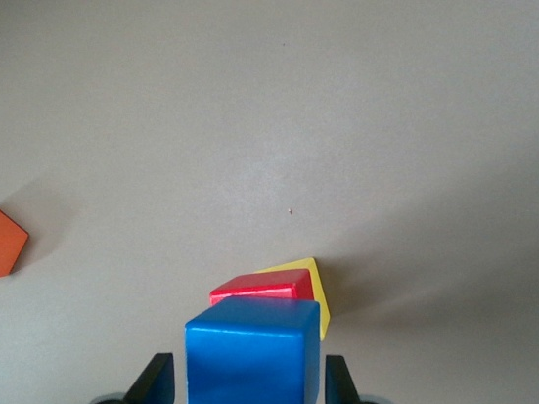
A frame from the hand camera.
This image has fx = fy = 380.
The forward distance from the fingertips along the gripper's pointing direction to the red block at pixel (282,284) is 0.03m.
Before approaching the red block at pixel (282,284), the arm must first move 0.01m to the right and 0.03m up.
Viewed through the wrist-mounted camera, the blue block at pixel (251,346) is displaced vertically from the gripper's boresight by 0.02m up.
